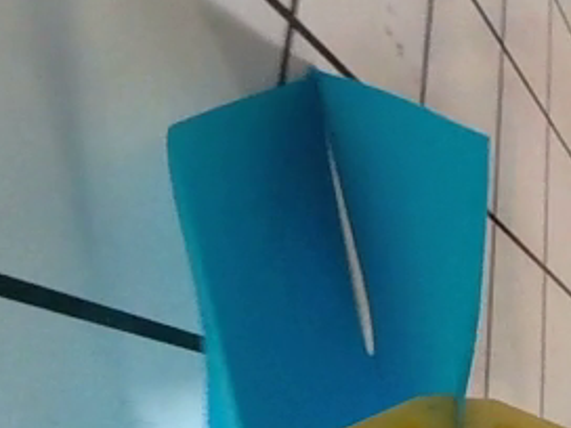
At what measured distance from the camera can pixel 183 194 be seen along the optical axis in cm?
20.3

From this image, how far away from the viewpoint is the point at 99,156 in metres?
0.184

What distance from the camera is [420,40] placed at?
1.117 feet

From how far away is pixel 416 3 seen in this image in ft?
1.107

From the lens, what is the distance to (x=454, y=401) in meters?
0.089

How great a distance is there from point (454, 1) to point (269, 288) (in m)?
0.215

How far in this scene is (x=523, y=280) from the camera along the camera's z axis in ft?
1.493

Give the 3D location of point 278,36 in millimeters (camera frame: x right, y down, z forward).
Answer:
(-2, -52, 245)

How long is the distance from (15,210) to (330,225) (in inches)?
3.71

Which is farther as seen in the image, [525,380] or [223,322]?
[525,380]

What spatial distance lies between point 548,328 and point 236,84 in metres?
0.335

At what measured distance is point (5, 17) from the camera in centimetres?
16.4

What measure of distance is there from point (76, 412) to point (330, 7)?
155 millimetres

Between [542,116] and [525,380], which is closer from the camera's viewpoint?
[525,380]

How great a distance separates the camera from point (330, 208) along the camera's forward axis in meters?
0.237

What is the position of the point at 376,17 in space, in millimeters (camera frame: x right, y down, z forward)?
(34, -73, 304)
